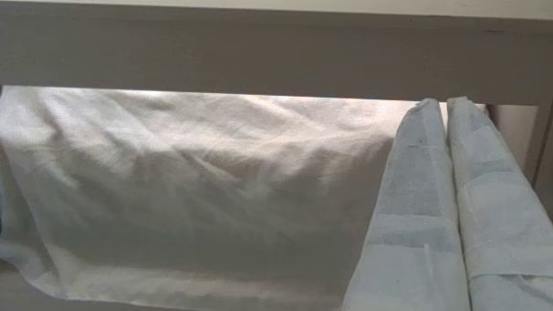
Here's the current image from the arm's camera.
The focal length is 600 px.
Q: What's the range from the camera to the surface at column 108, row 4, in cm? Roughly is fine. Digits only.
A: 57
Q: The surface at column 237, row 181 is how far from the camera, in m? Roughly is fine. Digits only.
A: 0.88
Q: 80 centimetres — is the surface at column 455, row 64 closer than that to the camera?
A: Yes.
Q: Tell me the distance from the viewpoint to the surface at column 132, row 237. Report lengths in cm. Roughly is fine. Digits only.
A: 96
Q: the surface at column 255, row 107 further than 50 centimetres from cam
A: Yes.
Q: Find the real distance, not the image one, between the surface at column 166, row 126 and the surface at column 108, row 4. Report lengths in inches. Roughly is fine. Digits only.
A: 14
